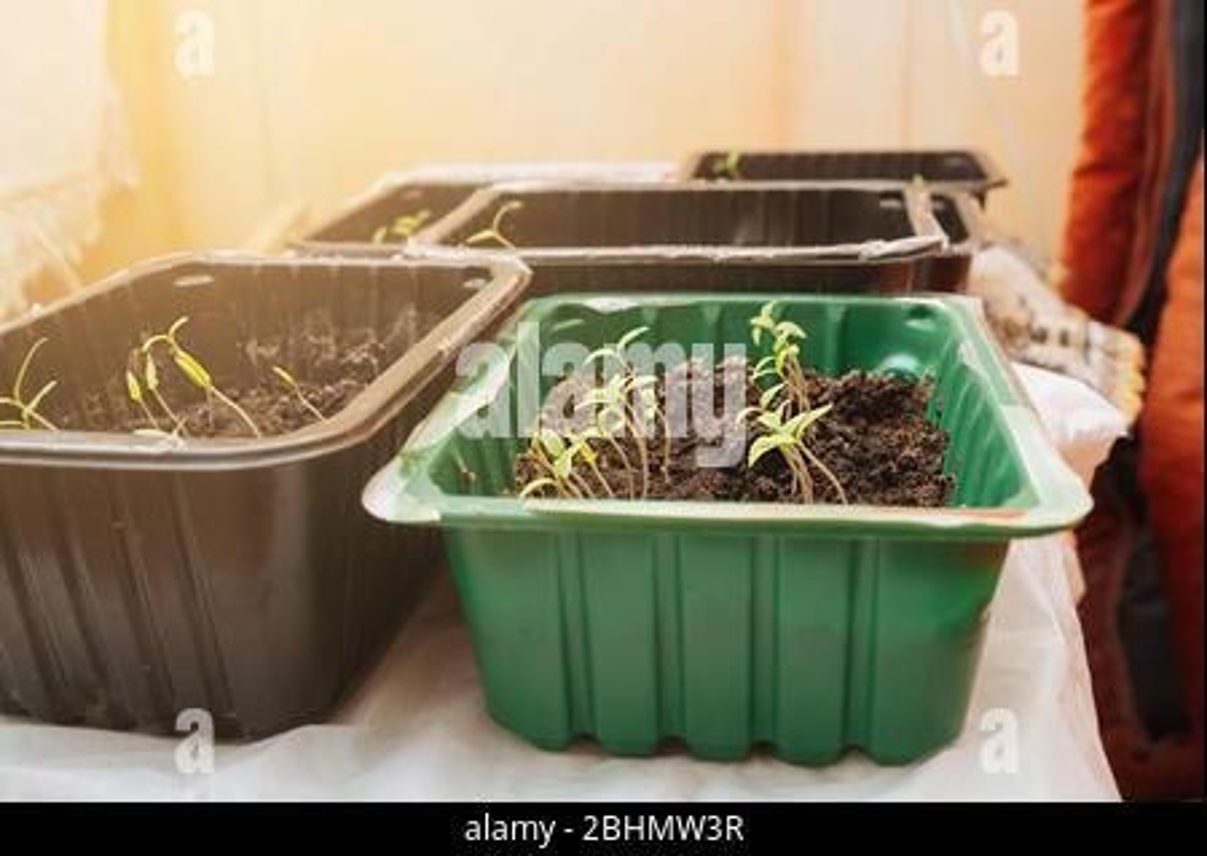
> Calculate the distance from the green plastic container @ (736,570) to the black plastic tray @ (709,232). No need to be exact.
0.24 meters.
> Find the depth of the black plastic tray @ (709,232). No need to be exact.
0.54 meters.
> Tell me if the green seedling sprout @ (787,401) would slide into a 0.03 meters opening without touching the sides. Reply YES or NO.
YES.
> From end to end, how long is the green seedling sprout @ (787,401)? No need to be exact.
0.04 meters.
